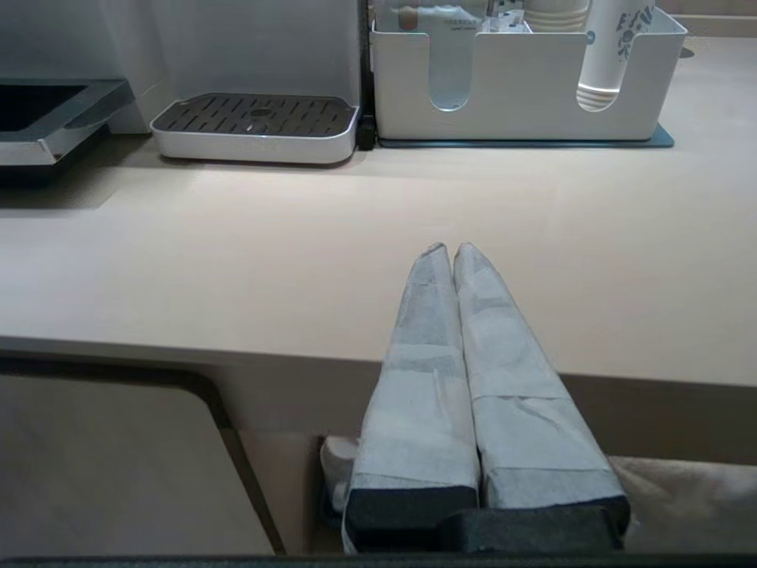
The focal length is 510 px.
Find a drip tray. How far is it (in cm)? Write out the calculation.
Location: (219, 125)
Endpoints: (151, 124), (353, 131)
Span in the image = sqrt((353 - 151)^2 + (131 - 124)^2) = 202 px
True span: about 19.1 cm
Distance from the camera = focal length * true span / span in the image = 510 * 19.1 / 202 = 48.2 cm
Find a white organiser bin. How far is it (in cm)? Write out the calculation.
Location: (520, 107)
Endpoints: (528, 34), (535, 138)
Span in the image = sqrt((535 - 528)^2 + (138 - 34)^2) = 104 px
True span: about 9.8 cm
Distance from the camera = focal length * true span / span in the image = 510 * 9.8 / 104 = 48.1 cm
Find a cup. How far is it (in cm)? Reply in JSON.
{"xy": [608, 64], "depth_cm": 47.1}
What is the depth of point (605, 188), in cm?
45.5
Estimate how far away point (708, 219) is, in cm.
41.9
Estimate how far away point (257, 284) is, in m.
0.357
